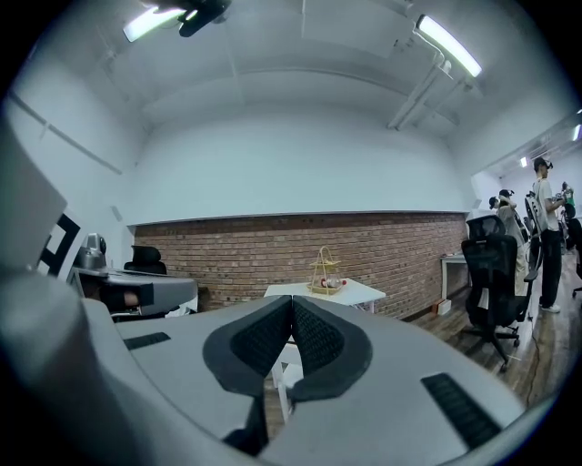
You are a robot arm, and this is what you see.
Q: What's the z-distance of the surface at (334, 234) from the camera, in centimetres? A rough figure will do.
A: Roughly 139 cm from the viewpoint.
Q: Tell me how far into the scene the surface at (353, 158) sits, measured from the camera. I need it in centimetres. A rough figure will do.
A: 140 cm from the camera.
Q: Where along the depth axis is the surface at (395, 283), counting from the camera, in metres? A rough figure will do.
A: 1.35 m, roughly.
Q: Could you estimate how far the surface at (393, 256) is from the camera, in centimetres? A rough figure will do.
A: 139 cm.
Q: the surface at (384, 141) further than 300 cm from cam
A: no
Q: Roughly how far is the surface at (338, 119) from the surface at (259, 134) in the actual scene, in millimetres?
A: I get 1048 mm.
